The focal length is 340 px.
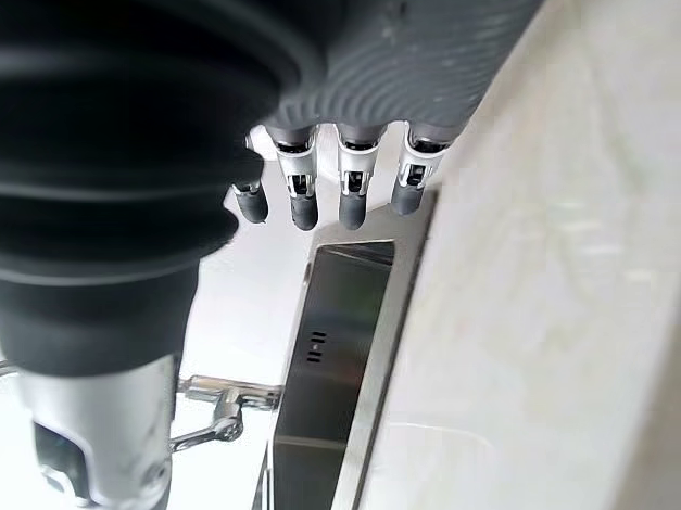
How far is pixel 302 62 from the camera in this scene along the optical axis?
5.8 centimetres

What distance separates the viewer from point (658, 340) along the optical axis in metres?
0.083

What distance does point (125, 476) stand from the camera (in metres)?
0.059

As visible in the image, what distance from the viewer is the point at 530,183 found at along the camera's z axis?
12.4cm

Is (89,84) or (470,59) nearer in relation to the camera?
(89,84)

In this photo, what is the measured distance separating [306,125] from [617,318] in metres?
0.094

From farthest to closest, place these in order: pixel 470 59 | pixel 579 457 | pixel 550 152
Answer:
pixel 550 152
pixel 579 457
pixel 470 59

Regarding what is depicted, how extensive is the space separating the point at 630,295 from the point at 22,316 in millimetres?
126

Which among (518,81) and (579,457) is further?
(518,81)

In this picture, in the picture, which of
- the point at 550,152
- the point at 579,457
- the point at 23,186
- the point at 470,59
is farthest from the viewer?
the point at 550,152

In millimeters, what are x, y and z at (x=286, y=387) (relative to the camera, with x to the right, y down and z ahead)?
(-86, 212, 531)

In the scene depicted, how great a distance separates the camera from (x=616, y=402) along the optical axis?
88 mm

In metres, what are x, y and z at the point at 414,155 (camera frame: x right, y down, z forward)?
(0.027, -0.036, 0.129)

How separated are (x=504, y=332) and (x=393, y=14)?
0.104 metres

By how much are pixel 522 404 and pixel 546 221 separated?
0.059 meters

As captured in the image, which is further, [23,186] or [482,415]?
[482,415]

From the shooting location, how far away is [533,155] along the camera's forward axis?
0.125m

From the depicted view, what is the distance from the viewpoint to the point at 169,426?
6.5cm

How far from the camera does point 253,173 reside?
67mm

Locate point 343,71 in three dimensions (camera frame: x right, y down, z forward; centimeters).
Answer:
(0.1, -3.4, 6.5)

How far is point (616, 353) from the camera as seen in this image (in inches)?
3.54

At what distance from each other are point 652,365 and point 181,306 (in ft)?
0.347

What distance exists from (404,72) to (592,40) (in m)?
0.082
